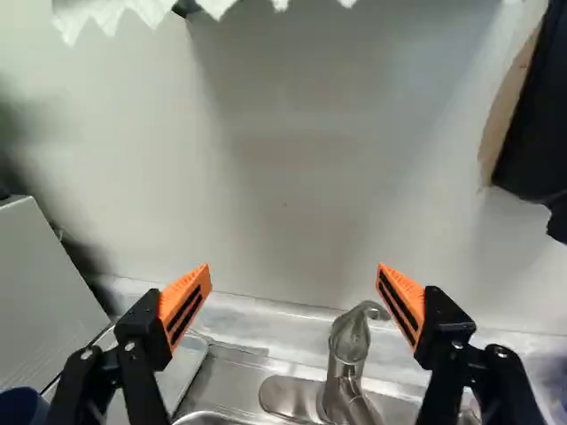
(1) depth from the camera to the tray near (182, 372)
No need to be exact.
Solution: 38 cm
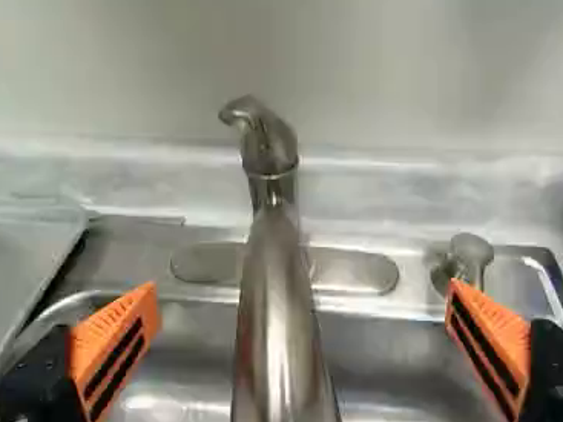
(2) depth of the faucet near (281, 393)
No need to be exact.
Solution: 15 cm
